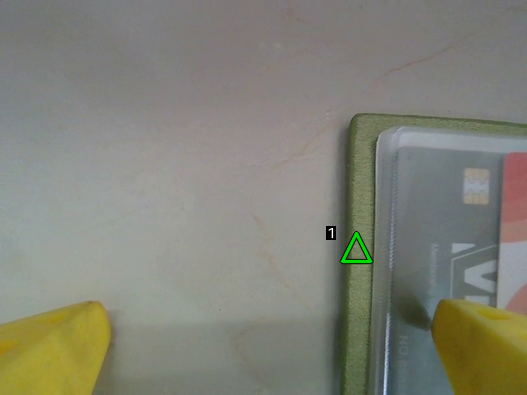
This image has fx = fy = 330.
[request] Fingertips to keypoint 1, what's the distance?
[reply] Approximately 1.4 inches.
